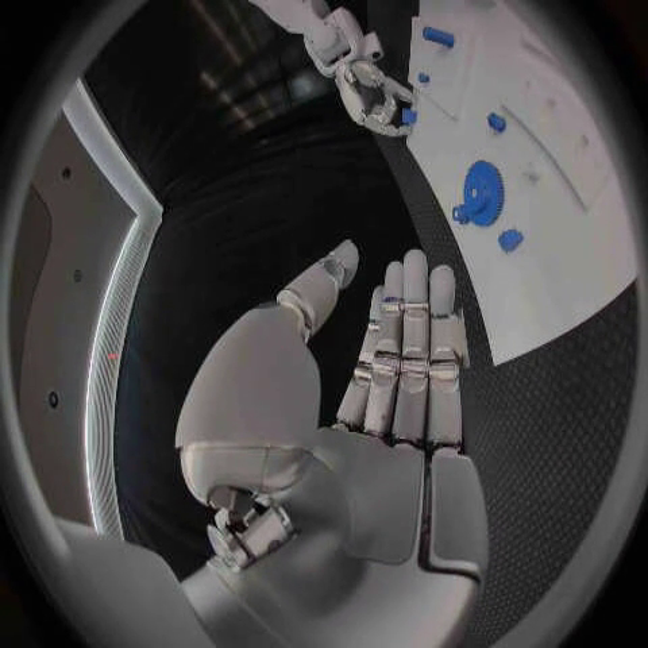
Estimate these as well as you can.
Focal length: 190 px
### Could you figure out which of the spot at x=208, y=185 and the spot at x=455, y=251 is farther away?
The spot at x=208, y=185 is further.

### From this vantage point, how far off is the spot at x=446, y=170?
I'd say 21.0 cm.

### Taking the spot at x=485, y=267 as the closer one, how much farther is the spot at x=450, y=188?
By about 3.8 cm.

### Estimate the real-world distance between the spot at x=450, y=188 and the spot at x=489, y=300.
Best guess: 14.6 cm.

